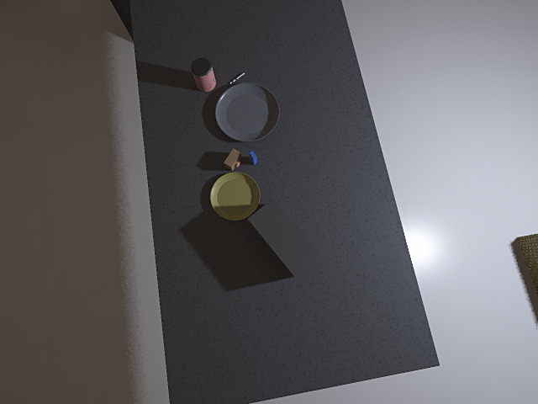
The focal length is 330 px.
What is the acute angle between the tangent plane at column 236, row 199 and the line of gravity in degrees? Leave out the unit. 90
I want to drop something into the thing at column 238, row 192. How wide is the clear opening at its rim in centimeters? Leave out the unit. 17.3
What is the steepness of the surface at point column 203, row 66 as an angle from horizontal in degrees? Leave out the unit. 0
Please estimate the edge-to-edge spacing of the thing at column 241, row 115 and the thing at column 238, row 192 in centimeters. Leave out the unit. 11.8
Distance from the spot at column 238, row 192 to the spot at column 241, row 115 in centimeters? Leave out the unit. 29.9
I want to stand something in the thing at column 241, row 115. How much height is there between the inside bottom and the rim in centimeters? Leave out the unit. 1.9
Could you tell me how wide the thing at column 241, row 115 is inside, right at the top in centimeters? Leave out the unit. 23.5
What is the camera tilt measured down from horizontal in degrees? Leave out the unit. 77
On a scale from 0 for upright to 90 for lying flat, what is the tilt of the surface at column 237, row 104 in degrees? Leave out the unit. 90
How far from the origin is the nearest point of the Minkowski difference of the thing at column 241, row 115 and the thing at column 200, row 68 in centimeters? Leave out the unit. 5.0
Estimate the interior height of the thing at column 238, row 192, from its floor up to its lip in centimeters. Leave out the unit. 1.4
